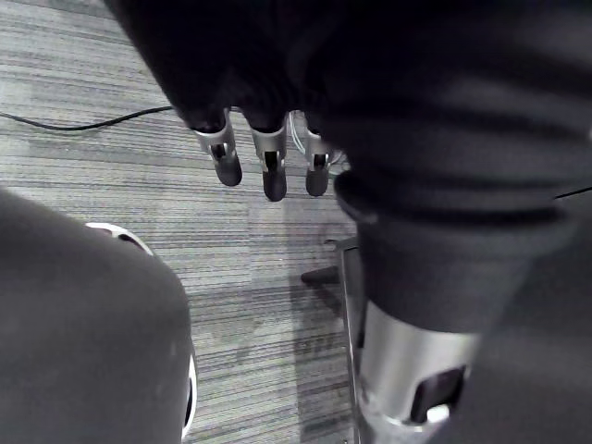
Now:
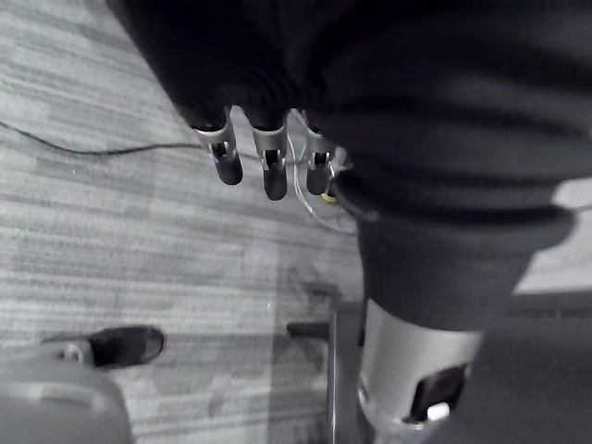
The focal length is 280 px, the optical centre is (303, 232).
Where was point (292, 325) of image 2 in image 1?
[306, 275]
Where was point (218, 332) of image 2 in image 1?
[235, 289]
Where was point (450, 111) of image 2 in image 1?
on the gripper
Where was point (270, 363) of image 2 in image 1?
[289, 312]
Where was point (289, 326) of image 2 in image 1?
[303, 277]
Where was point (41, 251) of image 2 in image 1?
hidden
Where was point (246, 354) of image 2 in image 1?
[265, 306]
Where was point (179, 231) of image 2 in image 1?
[181, 196]
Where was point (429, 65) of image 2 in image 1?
on the gripper
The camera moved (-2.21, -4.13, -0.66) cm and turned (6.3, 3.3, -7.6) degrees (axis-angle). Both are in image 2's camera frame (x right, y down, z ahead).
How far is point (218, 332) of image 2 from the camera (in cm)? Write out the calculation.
Same point in image 1: (235, 289)
Lens distortion: small
With the camera's turn undone = (235, 289) rotated by (-6.3, -3.3, 7.6) degrees = (206, 312)
Parallax in y = 312 − 332 = -20 px
Pixels from centre = 312 − 232 = 80 px
Depth = (focal length × move down − pixels from centre × move ahead) / parallax = (280 × (-4.13) − 80 × (-0.66)) / (-20) = (-1156.4 − (-52.8)) / (-20) = -1103.6 / (-20) = 55.2 cm
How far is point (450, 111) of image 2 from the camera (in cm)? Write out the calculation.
Same point in image 1: it moves with the camera, so can't triangulate
Depth by eye ≈ 5.2 cm
